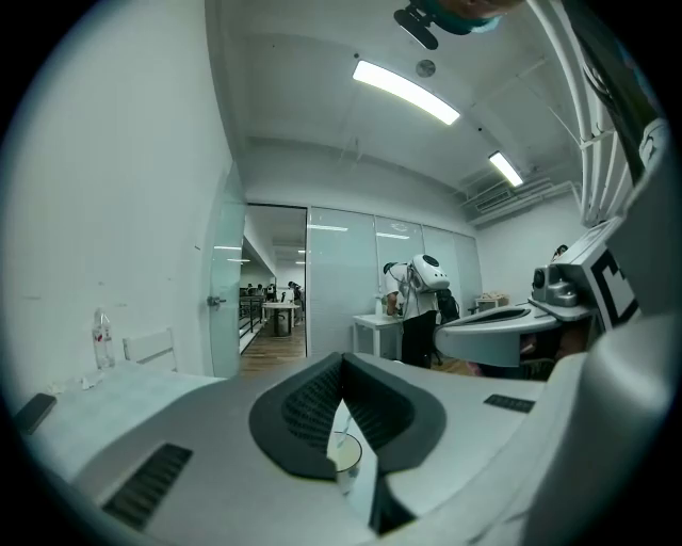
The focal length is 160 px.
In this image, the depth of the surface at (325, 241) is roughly 216.2 cm.
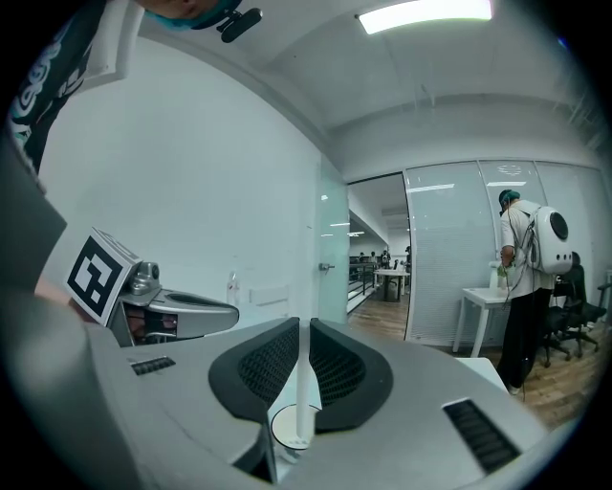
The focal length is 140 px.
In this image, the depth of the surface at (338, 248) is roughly 171.2 cm.
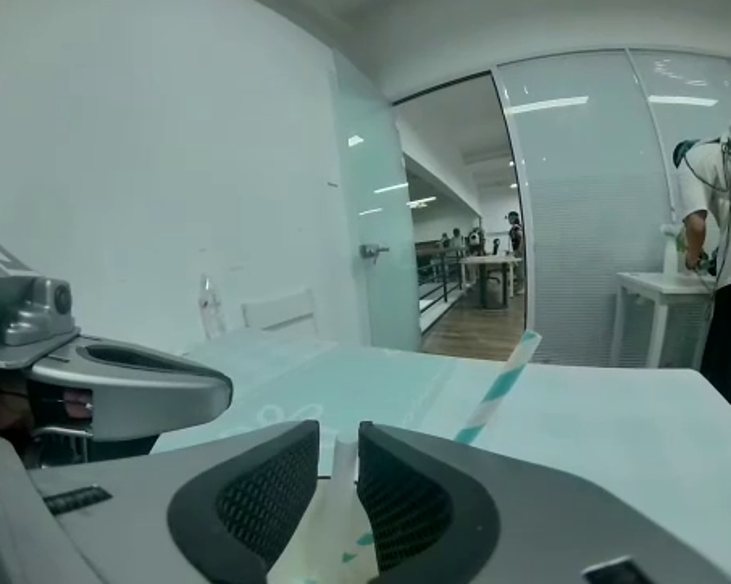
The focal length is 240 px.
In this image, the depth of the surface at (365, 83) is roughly 143.4 cm.
